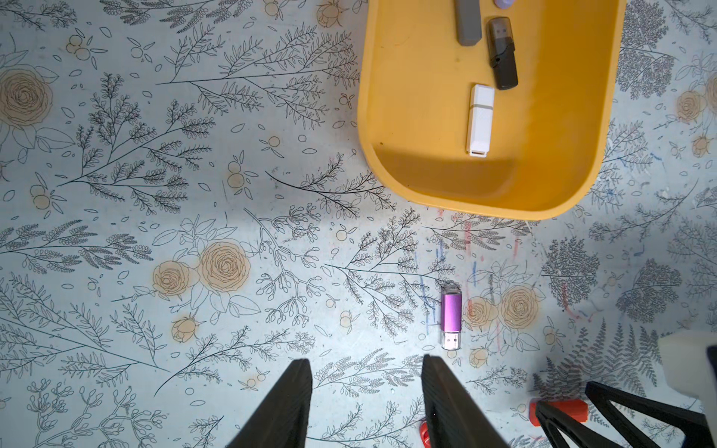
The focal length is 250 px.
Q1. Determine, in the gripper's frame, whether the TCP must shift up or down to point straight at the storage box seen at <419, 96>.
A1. Up

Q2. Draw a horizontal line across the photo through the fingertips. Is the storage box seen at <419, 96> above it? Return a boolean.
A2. True

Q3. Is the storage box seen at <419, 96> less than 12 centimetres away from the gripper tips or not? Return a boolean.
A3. False

